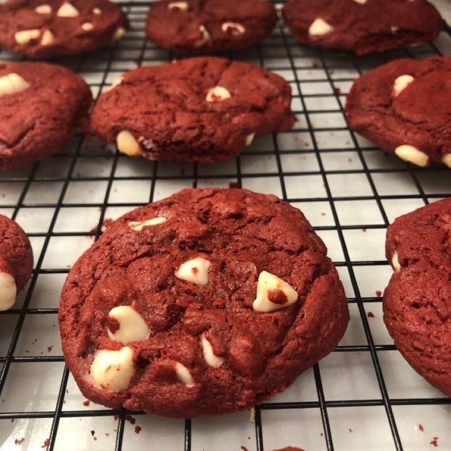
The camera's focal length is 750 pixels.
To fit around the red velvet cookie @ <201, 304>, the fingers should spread 73 millimetres.
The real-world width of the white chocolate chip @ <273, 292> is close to 10 millimetres.
